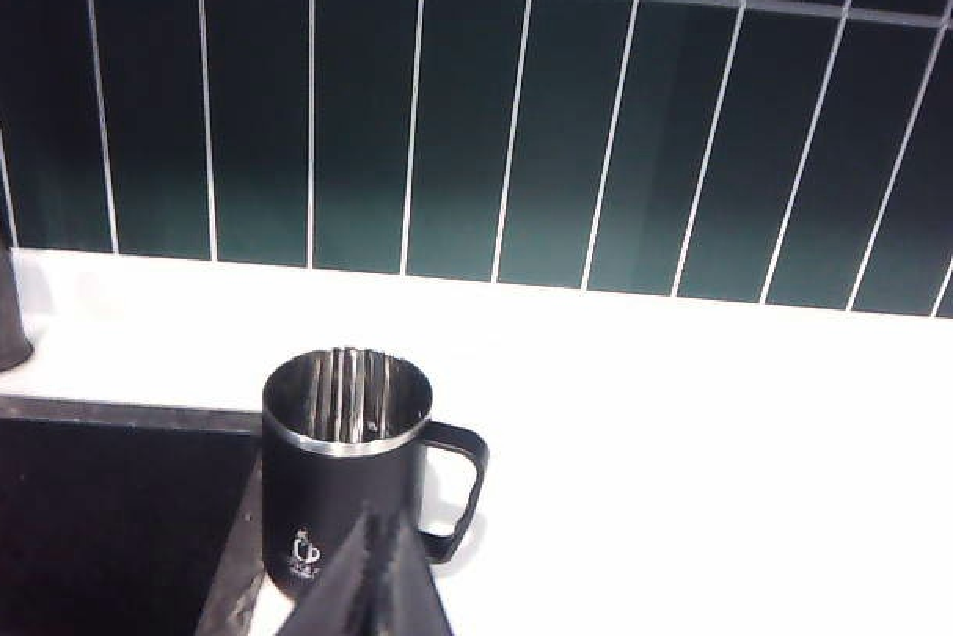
(1) How much space is there between your fingertips and the matte black mug at pixel (347, 427) (centimetres)?
Solution: approximately 32 cm
